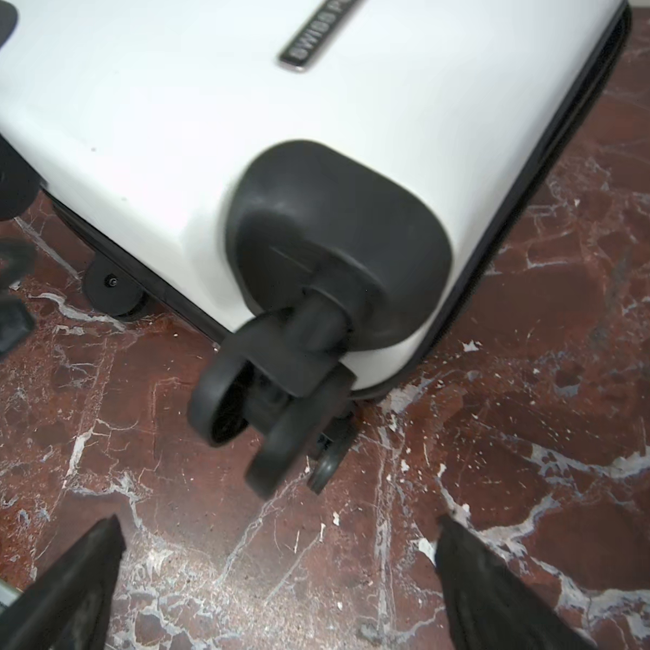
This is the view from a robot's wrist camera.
Which way and how far, horizontally and vertically, to line the fingers up with the corner wheel at (260, 405)?
Answer:
Left: 0.3cm, then up: 0.3cm.
Given the gripper's current pointing direction, how far ahead of the fingertips is the corner wheel at (260, 405)?
Answer:
4.6cm.
